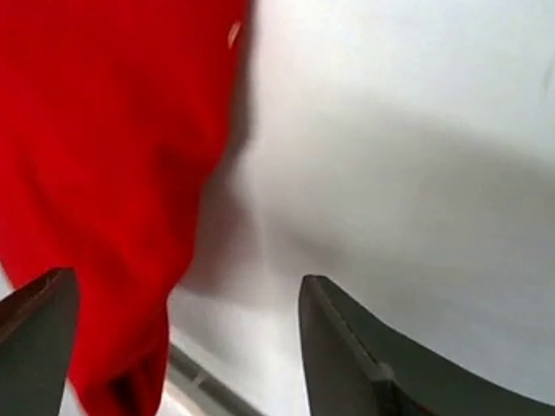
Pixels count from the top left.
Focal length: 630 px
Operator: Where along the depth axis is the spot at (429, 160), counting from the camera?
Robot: 129 millimetres.
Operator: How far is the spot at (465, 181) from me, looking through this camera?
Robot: 126 millimetres.
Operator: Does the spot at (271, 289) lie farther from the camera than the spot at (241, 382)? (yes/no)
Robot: No.
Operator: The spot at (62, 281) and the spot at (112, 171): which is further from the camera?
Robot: The spot at (112, 171).
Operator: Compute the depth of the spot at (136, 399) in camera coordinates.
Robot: 216 millimetres.
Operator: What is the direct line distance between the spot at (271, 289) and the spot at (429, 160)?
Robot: 81 millimetres.
